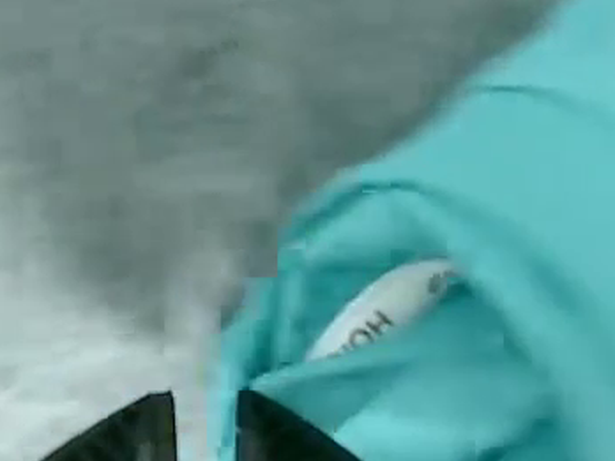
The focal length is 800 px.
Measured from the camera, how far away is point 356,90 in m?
0.12

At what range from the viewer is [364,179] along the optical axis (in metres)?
0.12

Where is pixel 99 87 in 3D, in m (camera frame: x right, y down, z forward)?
(-0.032, -0.022, 0.122)

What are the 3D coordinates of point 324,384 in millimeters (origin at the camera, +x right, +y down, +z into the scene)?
(3, 24, 127)

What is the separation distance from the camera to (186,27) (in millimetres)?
120

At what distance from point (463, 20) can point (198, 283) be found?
5.7cm

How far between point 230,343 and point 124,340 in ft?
0.06

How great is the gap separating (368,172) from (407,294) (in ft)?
0.07

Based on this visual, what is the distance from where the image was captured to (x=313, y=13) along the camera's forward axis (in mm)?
121

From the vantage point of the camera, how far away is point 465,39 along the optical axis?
0.407 ft

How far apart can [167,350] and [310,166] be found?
40 mm

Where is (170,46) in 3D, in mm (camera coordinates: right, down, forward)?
(-21, -28, 121)

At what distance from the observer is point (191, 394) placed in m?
0.14

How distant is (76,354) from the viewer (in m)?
0.13

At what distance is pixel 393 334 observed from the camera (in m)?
0.13

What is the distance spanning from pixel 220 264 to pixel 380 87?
3.8cm

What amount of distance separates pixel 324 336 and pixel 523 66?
0.05 metres

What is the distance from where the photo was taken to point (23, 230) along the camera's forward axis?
127 millimetres
